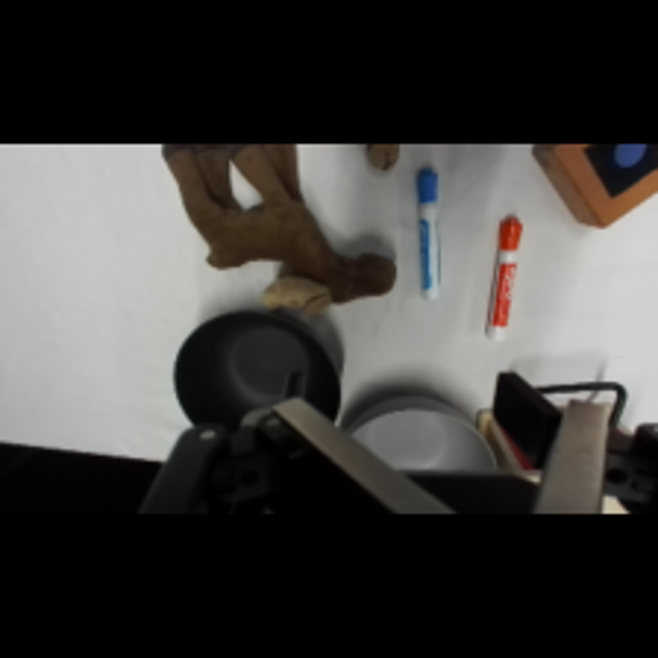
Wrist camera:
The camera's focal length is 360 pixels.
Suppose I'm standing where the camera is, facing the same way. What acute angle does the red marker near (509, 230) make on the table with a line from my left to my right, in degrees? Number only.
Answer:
88
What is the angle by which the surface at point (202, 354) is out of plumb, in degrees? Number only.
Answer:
27
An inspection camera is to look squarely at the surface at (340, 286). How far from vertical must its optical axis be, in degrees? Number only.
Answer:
4
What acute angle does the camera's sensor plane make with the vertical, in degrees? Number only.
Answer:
68
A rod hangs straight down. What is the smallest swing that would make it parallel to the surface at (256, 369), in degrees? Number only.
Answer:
89
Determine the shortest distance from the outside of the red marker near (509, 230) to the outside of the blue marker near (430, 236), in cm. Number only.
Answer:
5.4
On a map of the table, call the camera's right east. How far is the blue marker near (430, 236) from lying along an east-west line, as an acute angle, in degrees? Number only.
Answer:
84
